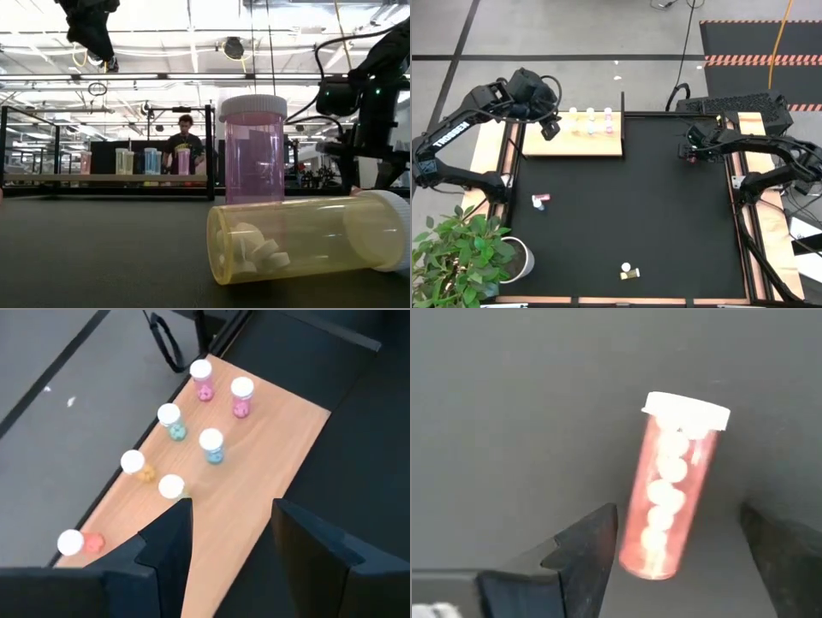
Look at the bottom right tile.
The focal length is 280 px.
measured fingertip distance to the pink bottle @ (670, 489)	2 centimetres
